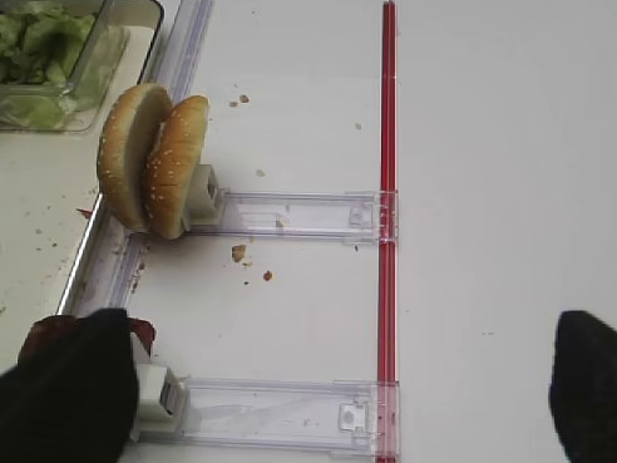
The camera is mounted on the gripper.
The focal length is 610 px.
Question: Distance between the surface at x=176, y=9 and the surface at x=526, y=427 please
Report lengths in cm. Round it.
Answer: 43 cm

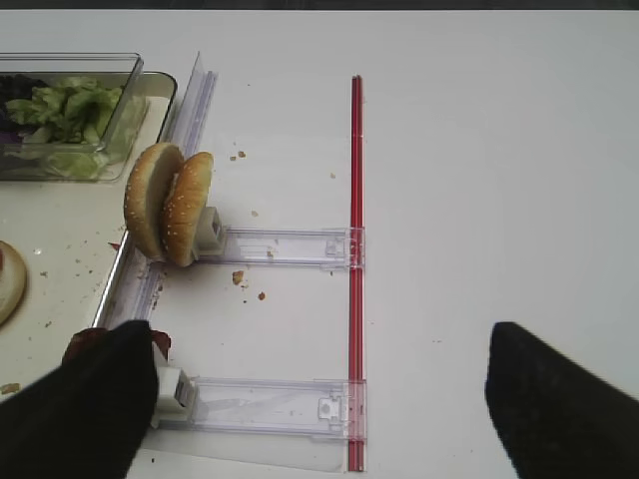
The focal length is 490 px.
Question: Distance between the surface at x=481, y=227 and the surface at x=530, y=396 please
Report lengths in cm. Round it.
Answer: 32 cm

